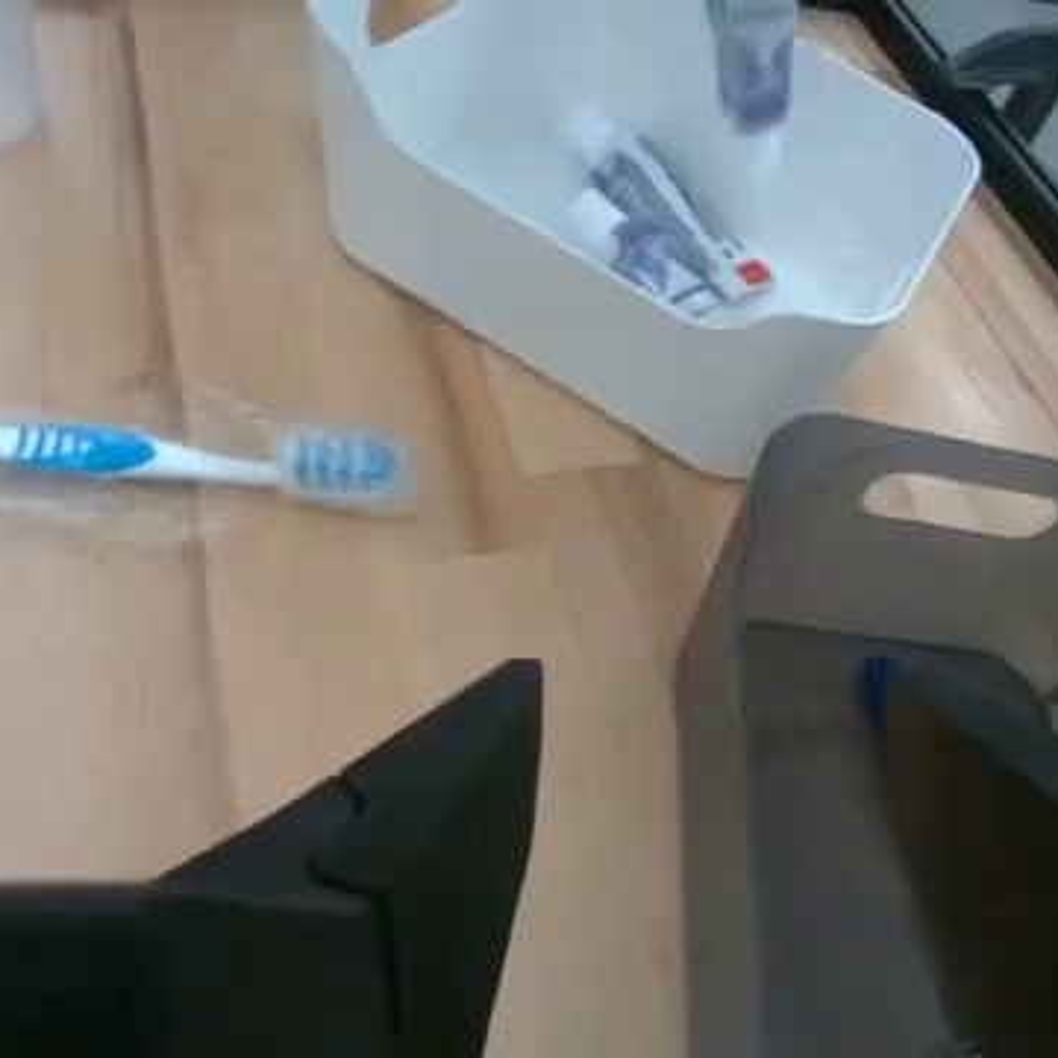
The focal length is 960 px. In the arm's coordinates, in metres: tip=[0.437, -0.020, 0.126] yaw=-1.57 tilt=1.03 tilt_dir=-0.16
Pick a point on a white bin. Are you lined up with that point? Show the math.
White bin: pixel (454, 101)
Spot straight below the gripper: (534, 968)
Offset right in the picture: about -0.059 m
Offset up in the picture: about 0.297 m
Picture right, in the arm's axes = (cos(yaw), sin(yaw)) = (cos(-1.57), sin(-1.57)) = (0.001, -1.000)
Picture up, in the arm's axes = (-sin(yaw), cos(yaw)) = (1.000, 0.001)
Move = offset right * picture right + offset up * picture up = -0.059 * (0.001, -1.000) + 0.297 * (1.000, 0.001) = (0.297, 0.059) m
Target = tip + move = (0.437, -0.020) + (0.297, 0.059) = (0.734, 0.039) m
Distance to move = sqrt(0.297^2 + 0.059^2) = 0.303 m
Lined up (within 0.02 m)? 0.303 >= 0.02, so no
